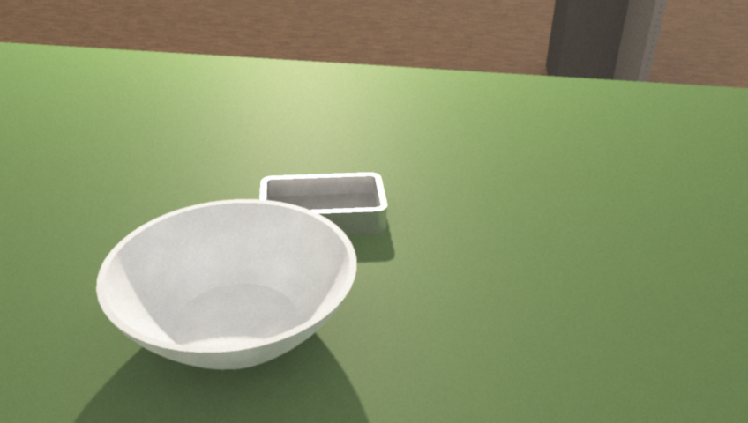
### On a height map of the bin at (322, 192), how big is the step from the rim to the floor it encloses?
About 1.1 centimeters.

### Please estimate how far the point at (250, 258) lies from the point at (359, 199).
About 8.7 centimeters.

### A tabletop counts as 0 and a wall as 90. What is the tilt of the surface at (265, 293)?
About 0 degrees.

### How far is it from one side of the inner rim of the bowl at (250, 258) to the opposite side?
About 10.0 centimeters.

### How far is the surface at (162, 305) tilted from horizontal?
About 47 degrees.

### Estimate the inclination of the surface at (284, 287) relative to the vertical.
About 45 degrees.

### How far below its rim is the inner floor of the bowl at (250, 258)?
About 3.1 centimeters.

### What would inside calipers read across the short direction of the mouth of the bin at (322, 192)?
About 3.5 centimeters.

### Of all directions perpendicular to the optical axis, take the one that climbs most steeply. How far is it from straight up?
About 32 degrees.

